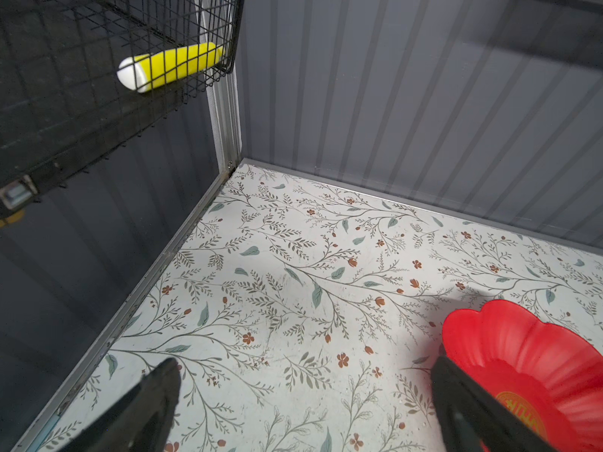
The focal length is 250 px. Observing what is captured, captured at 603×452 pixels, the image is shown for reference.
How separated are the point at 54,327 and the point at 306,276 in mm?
315

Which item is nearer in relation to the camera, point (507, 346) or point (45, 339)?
point (45, 339)

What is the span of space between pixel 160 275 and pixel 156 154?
174 mm

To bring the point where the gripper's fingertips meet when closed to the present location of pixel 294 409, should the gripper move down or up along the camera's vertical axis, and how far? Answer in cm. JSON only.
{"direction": "down", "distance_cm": 14.7}

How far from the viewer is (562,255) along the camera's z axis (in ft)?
1.613

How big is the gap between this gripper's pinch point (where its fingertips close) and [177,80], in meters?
0.183

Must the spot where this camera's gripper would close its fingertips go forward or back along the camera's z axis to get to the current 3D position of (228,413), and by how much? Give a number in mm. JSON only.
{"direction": "forward", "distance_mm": 190}

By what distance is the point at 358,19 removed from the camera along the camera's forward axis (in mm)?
395

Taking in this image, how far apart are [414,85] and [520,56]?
0.146 metres

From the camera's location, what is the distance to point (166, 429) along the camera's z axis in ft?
0.283

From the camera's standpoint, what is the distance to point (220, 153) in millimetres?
586

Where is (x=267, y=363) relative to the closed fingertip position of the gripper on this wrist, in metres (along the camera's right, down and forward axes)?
(-0.043, 0.111, 0.226)

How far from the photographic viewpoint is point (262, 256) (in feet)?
1.382

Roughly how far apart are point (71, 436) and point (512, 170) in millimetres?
743

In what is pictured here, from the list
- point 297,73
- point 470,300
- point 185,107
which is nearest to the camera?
point 470,300

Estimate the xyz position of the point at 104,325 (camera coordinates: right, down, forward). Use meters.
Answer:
(-0.282, 0.134, 0.368)

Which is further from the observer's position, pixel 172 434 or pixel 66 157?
pixel 172 434

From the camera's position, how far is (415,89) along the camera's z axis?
0.438 m

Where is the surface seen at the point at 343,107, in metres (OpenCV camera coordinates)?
(0.082, -0.214, 0.490)

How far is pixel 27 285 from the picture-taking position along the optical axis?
0.260 metres

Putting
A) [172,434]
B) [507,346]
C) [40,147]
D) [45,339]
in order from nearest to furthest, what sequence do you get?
1. [40,147]
2. [172,434]
3. [45,339]
4. [507,346]

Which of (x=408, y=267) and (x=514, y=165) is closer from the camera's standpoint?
(x=408, y=267)

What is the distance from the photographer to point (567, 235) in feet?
1.783

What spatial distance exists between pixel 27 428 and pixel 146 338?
5.50 inches

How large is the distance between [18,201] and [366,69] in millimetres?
471

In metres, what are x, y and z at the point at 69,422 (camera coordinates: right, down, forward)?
(-0.239, 0.189, 0.264)

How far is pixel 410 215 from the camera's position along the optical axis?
52.3 cm
